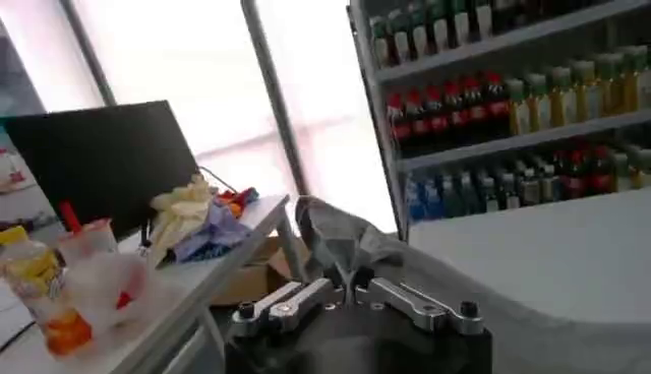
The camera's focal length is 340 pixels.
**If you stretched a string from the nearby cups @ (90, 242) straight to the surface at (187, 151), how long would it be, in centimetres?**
That's roughly 66.4 cm.

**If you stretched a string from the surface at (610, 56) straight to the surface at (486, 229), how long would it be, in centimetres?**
That's roughly 103.1 cm.

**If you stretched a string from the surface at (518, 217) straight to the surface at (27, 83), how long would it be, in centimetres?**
That's roughly 307.2 cm.

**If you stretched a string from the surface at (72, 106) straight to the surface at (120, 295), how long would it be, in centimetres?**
That's roughly 249.5 cm.

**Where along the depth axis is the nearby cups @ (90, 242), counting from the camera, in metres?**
Its depth is about 0.537 m.

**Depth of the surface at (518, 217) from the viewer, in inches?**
Depth: 21.9 in.

